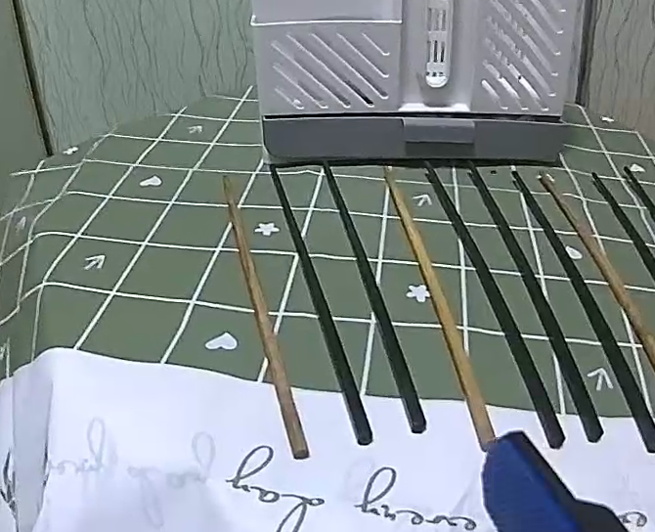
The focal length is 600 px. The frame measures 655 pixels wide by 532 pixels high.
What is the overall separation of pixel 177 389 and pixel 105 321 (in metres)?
0.068

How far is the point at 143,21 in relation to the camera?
0.853 meters

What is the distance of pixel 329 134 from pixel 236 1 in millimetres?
504

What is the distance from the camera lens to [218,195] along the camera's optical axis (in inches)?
16.28

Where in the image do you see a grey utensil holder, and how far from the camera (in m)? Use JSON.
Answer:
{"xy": [414, 36], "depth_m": 0.402}

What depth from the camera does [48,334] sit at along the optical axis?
296mm

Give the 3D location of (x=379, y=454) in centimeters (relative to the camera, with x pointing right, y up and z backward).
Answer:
(2.3, -7.8, -24.4)

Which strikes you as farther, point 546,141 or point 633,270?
point 546,141

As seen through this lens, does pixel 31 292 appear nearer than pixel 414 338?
No

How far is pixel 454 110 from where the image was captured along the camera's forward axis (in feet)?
1.425

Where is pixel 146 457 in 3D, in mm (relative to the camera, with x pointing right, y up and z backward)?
(-75, -81, -236)

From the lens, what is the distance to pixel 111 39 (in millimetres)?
876

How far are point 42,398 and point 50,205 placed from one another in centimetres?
18.0

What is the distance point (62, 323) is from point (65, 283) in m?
0.036

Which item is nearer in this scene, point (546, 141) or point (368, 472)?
point (368, 472)

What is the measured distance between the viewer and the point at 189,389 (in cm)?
26.8

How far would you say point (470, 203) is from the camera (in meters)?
0.405

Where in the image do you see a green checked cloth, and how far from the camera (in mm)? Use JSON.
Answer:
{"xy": [135, 256], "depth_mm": 353}

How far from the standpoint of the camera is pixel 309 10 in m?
0.400
